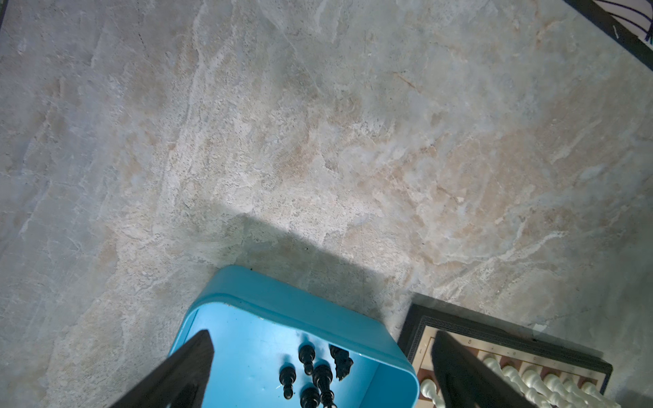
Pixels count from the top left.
Someone wants to drag the black pawn at (307, 352) to the white pawn at (429, 388). Do they drag it right or left in the picture? right
Is the blue tray at (259, 316) to the right of the white pawn at (429, 388) or to the left of it, in the image? left
Which direction in the image, down or up, should the white pawn at (429, 388) be moved toward the blue tray at (259, 316)? up
i need to know: does the white pawn at (429, 388) go farther from the camera or closer to the camera when it's moved to the blue tray at (259, 316)? closer
Advancing 0.03 m: do the gripper fingertips pass the black pawn at (307, 352)? (Y/N) N
